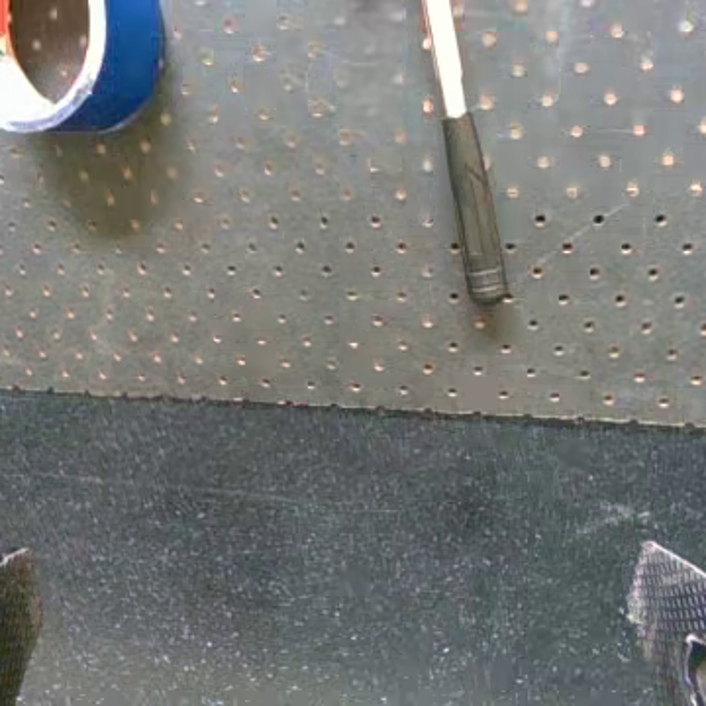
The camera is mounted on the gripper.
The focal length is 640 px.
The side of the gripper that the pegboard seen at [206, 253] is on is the left.
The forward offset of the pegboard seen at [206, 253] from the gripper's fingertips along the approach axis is twenty-five centimetres.
